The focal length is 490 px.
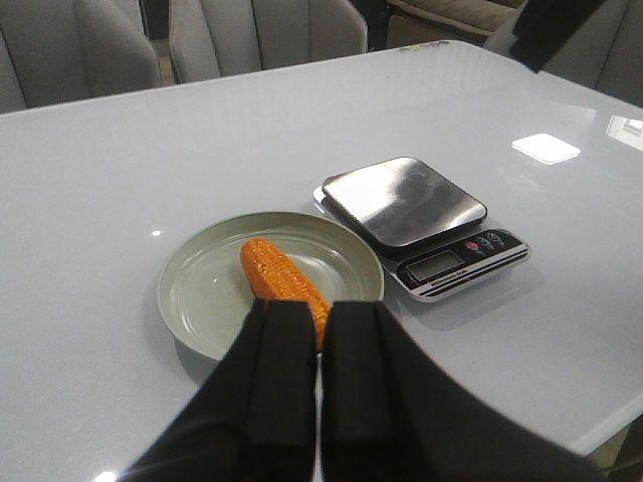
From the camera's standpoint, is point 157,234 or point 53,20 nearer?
point 157,234

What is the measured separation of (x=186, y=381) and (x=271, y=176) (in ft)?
1.031

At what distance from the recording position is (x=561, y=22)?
265 mm

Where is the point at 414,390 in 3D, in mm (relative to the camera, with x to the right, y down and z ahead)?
(14, 26, 76)

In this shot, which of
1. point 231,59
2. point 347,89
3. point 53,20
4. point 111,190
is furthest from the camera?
point 231,59

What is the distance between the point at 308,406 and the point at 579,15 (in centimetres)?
26.7

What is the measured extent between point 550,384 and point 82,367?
367mm

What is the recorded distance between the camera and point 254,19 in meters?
1.204

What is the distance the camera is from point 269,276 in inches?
16.27

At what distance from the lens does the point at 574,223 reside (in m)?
0.563

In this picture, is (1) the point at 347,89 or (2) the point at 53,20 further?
(2) the point at 53,20

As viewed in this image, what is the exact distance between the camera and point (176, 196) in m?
0.593

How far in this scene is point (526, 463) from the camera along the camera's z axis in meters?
0.061

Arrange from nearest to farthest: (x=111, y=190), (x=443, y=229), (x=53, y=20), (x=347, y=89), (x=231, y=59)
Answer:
1. (x=443, y=229)
2. (x=111, y=190)
3. (x=347, y=89)
4. (x=53, y=20)
5. (x=231, y=59)

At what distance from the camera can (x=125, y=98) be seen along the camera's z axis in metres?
0.830

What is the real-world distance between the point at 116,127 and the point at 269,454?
0.754 m

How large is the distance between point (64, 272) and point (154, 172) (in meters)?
0.196

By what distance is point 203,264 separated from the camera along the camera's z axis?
0.470 m

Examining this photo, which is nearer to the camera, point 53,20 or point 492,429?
point 492,429

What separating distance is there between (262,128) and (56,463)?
1.718 ft

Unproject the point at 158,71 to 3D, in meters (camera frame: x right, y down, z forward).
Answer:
(-0.338, -0.303, 1.021)

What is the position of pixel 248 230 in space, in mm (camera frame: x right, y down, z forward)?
(-76, 12, 510)

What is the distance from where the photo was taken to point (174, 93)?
850 mm
